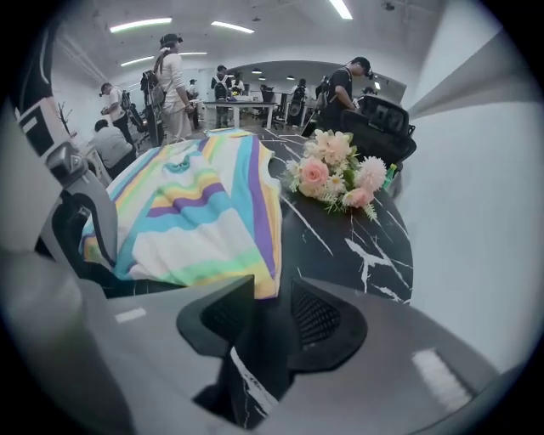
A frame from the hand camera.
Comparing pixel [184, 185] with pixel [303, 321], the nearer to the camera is pixel [303, 321].
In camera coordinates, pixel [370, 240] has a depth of 19 centimetres.
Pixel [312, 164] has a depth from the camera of 20 centimetres.
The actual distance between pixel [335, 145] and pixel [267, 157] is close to 17 centimetres.
